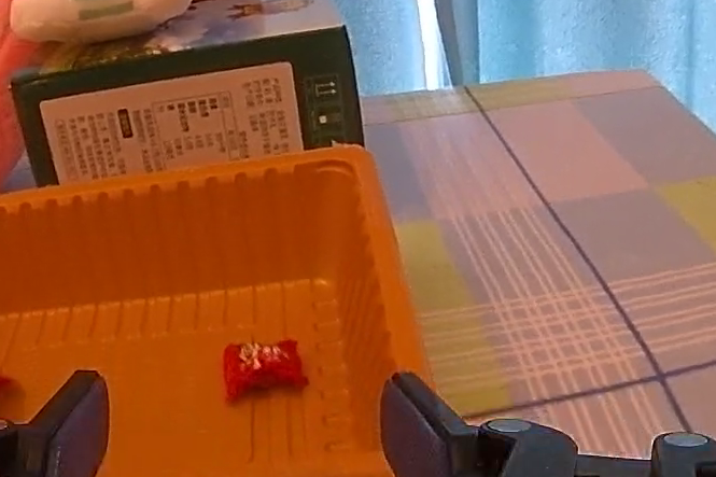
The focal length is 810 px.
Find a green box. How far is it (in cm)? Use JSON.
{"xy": [243, 76], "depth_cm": 45.8}
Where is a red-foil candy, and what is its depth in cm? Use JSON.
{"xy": [249, 363], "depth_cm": 36.1}
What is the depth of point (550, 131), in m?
0.572
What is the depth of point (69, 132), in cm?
47.2
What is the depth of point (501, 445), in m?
0.091
